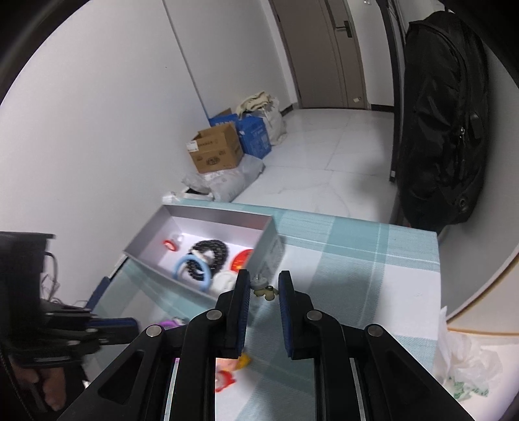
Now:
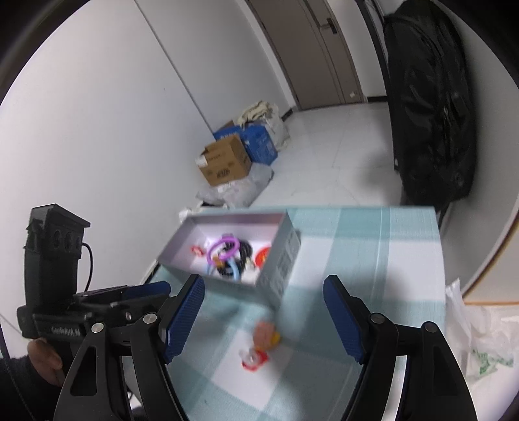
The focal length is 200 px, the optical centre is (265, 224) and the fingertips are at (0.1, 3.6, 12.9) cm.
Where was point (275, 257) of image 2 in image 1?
[254, 267]
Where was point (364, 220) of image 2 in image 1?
[357, 235]
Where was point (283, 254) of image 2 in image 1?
[262, 264]
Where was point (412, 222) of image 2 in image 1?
[411, 245]
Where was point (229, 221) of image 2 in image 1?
[208, 216]
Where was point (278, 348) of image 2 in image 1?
[246, 371]
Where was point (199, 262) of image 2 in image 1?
[169, 259]
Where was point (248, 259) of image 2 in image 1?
[223, 263]
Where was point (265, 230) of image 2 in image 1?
[247, 233]
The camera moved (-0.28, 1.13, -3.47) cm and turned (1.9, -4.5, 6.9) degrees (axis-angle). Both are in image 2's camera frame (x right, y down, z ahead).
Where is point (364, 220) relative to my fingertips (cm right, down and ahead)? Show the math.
Match in image 1: (357, 235)
Lens distortion: too large to triangulate
Estimated depth ≈ 24.8 cm
Right of the camera ≈ 13.4 cm
Down from the camera ≈ -0.5 cm
From the fingertips = (right, down, depth) − fingertips = (13.4, -0.5, 24.8) − (0.1, 3.6, 12.9) = (13.3, -4.1, 11.9) cm
Between the fingers? no
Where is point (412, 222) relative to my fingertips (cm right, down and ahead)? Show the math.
Match in image 1: (411, 245)
Lens distortion: noticeable, but triangulation still works here
Corrected for the turn = (411, 245) rotated by (-1.9, 4.5, -6.9) degrees = (439, 233)
Shift in x = 439 − 412 = 27 px
Pixels from centre = 439 − 265 = 174 px
Depth = (focal length × move right − pixels from centre × move ahead) / shift = (200 × (-0.28) − 174 × (-3.47)) / 27 = (-56 − (-603.78)) / 27 = 547.78 / 27 = 20.3 cm
Right of the camera ≈ 18.6 cm
Down from the camera ≈ -0.3 cm
From the fingertips = (right, down, depth) − fingertips = (18.6, -0.3, 20.3) − (0.1, 3.6, 12.9) = (18.5, -3.9, 7.4) cm
Between the fingers? no
